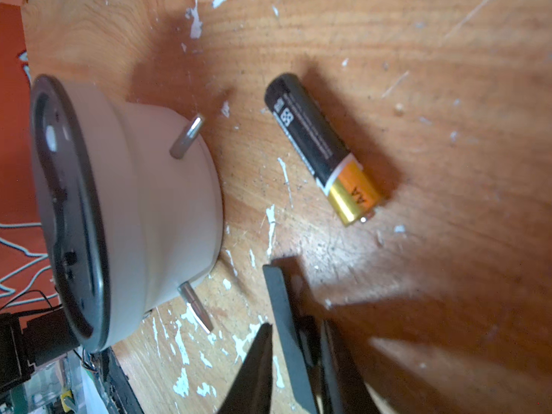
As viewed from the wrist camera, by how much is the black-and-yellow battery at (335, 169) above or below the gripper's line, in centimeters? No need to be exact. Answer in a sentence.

Offset is 6 centimetres up.

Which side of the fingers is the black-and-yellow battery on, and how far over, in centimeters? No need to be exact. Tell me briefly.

1 centimetre right to line up with the black-and-yellow battery.

